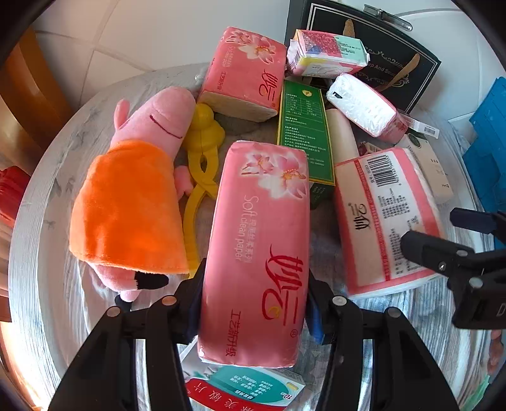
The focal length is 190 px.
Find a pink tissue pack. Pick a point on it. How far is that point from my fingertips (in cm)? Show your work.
Where the fingertips would meet: at (252, 264), depth ≈ 13.1 cm
Pink tissue pack: at (253, 253), depth ≈ 8.1 cm
Ahead = object depth − fingertip depth = 8.1 − 13.1 = -5.0 cm
Right of the fingertips ≈ 0.1 cm
Down from the fingertips ≈ -1.8 cm
Straight-line distance = √(ahead² + right² + down²) = √((-5.0)² + 0.1² + (-1.8)²) = 5.3 cm
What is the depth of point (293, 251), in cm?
8.2
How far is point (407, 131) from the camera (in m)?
0.213
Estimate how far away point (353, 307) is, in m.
0.068
